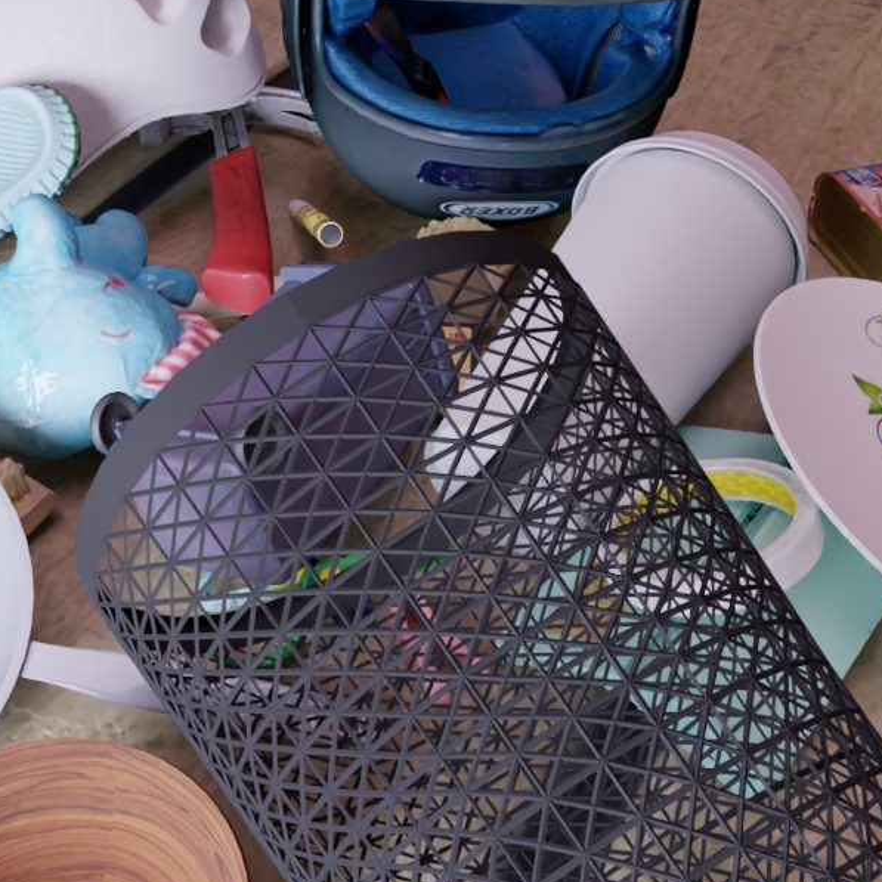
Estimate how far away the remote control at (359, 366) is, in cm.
73.6
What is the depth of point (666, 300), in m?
0.617
